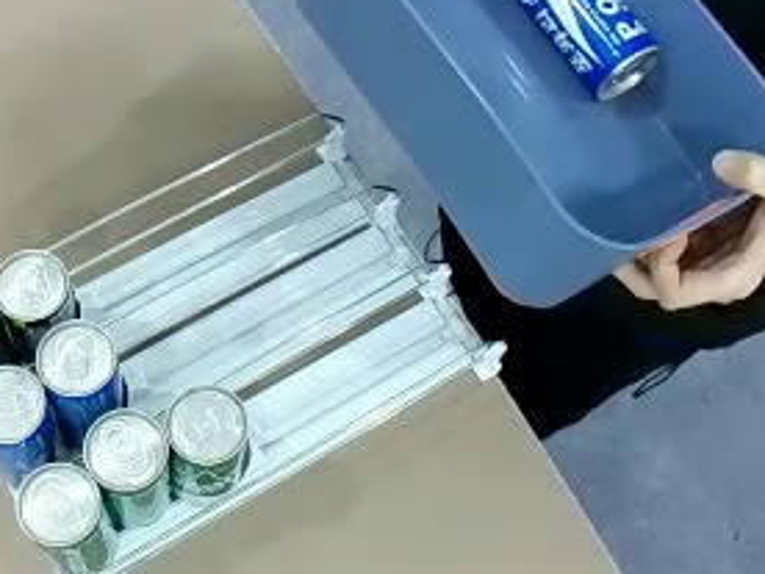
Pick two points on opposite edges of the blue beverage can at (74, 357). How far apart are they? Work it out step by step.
Real size ≈ 6.4 cm
Edges: (61, 323), (97, 416)
Apparent size = sqrt((97 - 61)^2 + (416 - 323)^2) = 100 px
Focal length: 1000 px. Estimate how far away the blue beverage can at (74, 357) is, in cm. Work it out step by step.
Distance = focal length * real size / apparent size = 1000 * 6.4 / 100 = 64.0 cm
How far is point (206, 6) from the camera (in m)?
0.897
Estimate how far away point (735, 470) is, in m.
1.767
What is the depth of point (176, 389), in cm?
75.9
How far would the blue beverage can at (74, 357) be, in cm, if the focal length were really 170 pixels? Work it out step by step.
Distance = focal length * real size / apparent size = 170 * 6.4 / 100 = 10.9 cm
